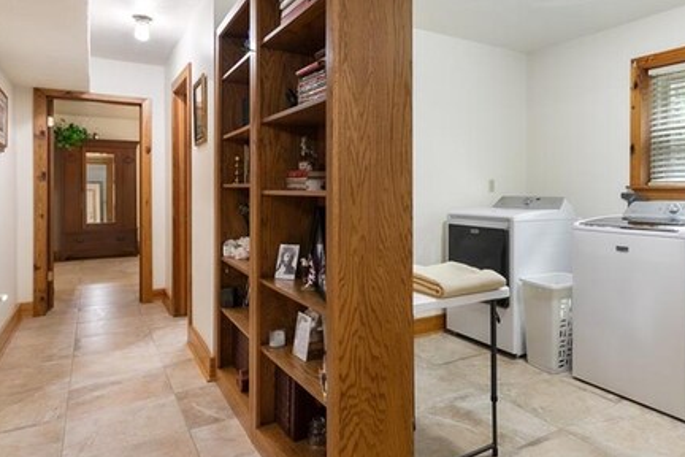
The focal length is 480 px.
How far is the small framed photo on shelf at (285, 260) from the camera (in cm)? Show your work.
Edge pixels: (290, 243), (284, 281)
Real size: about 16.4 cm
Size in pixels = sqrt((290 - 284)^2 + (281 - 243)^2) = 38 px
Distance from the camera = focal length * real size / size in pixels = 480 * 16.4 / 38 = 207.2 cm
